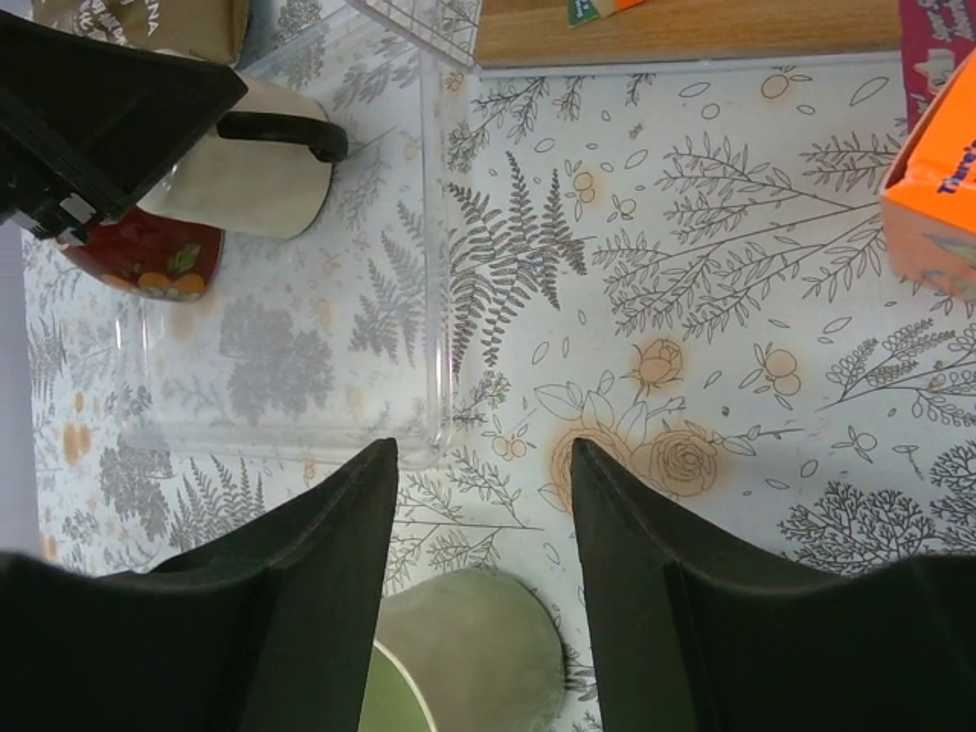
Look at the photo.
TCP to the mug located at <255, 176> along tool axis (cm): 19.8
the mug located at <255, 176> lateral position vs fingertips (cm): 12.2 to the left
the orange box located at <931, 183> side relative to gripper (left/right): right
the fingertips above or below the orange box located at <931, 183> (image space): below
